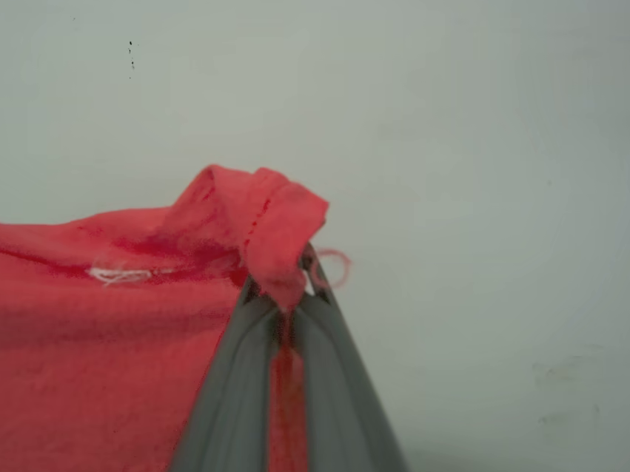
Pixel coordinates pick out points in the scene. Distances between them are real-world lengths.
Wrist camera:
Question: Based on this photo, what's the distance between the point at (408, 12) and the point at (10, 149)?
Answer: approx. 623 millimeters

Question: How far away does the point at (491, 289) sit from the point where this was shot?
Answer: approx. 519 millimeters

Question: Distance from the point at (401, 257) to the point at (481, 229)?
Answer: approx. 107 millimeters

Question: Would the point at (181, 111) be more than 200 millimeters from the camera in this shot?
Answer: yes

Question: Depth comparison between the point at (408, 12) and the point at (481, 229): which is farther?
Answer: the point at (481, 229)

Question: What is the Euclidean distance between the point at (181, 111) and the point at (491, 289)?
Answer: approx. 491 millimeters

